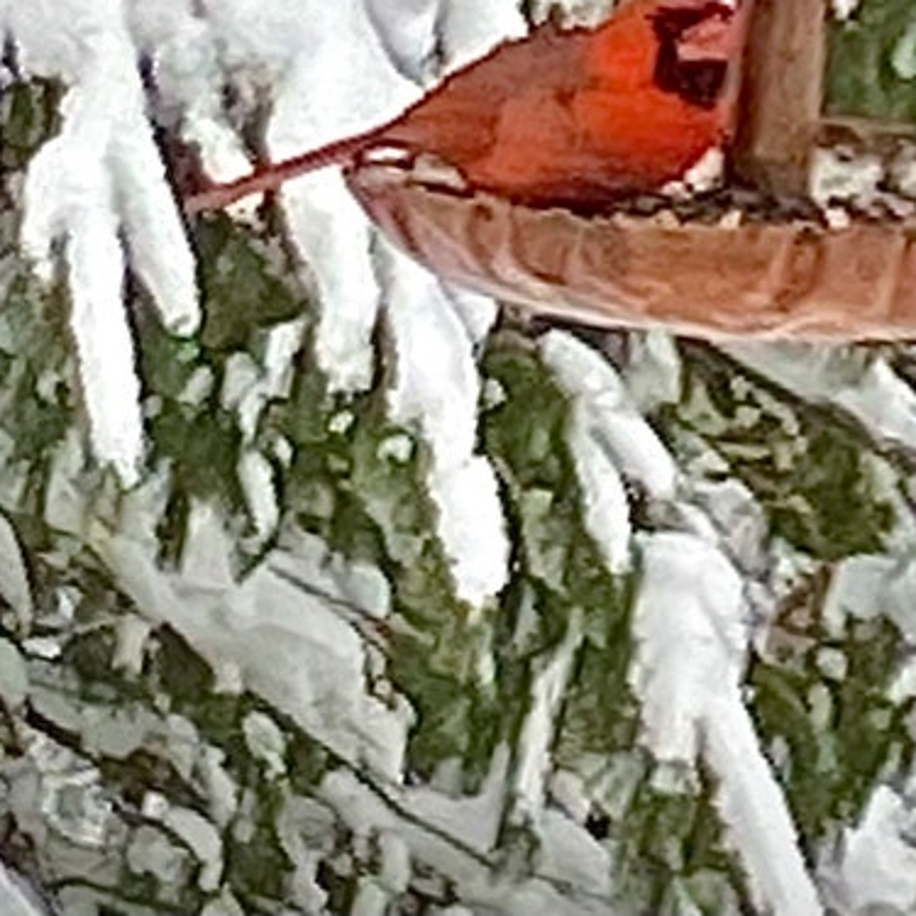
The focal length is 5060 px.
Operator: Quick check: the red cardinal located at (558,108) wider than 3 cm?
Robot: yes
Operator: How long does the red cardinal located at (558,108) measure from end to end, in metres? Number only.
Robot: 0.215
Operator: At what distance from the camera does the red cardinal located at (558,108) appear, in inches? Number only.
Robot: 75.5
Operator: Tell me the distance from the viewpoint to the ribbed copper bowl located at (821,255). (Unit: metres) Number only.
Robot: 1.782
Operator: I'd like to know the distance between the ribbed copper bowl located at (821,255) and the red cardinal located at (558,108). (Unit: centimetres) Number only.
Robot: 17.2
